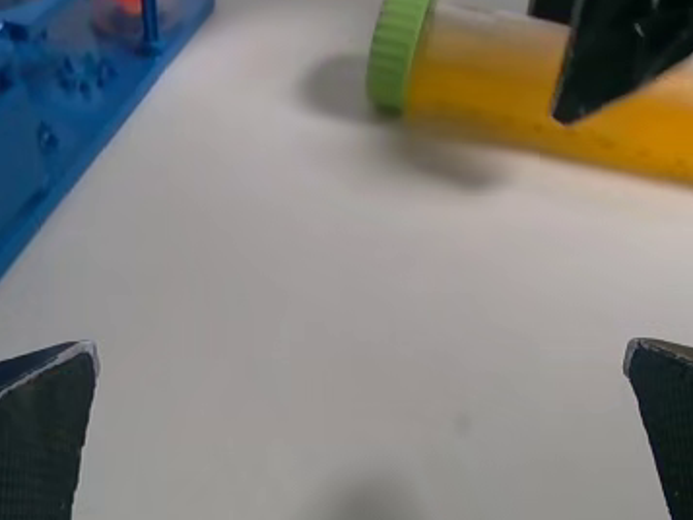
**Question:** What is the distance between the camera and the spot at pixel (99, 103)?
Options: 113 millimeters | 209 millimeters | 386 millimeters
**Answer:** 209 millimeters

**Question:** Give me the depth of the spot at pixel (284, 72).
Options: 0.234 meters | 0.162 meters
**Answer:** 0.234 meters

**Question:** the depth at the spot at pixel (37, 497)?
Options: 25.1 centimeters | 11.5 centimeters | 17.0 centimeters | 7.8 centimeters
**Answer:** 7.8 centimeters

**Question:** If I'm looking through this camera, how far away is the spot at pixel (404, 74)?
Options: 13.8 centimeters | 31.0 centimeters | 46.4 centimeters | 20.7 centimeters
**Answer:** 20.7 centimeters

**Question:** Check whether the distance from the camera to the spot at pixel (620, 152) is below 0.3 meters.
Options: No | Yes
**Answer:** Yes

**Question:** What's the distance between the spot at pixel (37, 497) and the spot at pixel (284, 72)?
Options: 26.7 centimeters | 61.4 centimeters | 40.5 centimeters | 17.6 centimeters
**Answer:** 17.6 centimeters

